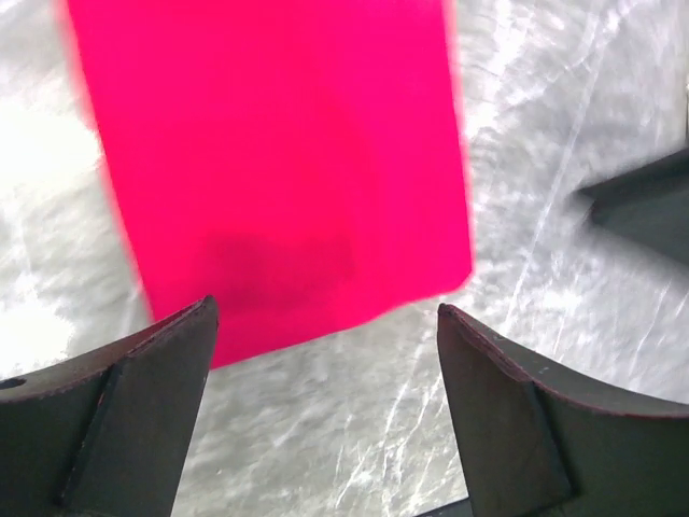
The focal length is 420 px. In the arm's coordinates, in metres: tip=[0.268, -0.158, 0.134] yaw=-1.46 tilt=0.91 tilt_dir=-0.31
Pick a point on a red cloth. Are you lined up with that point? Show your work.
Red cloth: pixel (281, 139)
Going straight down, the gripper lands at: (242, 275)
Gap right in the image ≈ 0.022 m
Gap up in the image ≈ 0.082 m
Image right, in the arm's axes = (cos(yaw), sin(yaw)) = (cos(-1.46), sin(-1.46)) = (0.111, -0.994)
Image up, in the arm's axes = (-sin(yaw), cos(yaw)) = (0.994, 0.111)
Move = gap right × image right + gap up × image up = 0.022 × (0.111, -0.994) + 0.082 × (0.994, 0.111) = (0.084, -0.013) m
New position = tip + move = (0.268, -0.158) + (0.084, -0.013) = (0.352, -0.171) m
Length of the move = √(0.084² + (-0.013)²) = 0.085 m
Lined up (within 0.02 m)? 0.085 ≥ 0.02, so no
